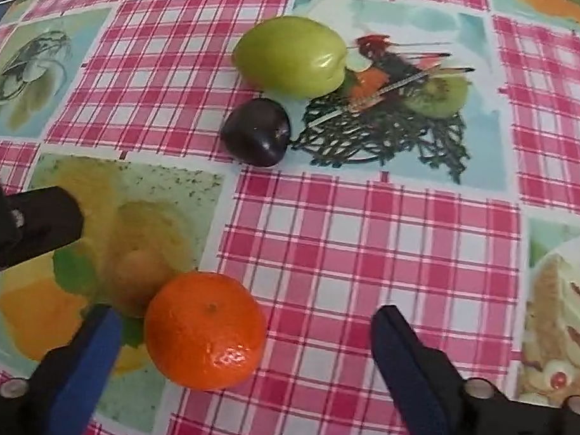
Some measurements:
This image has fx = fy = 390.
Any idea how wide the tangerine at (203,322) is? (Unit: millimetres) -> 39 mm or so.
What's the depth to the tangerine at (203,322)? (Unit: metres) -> I'd estimate 0.113 m.
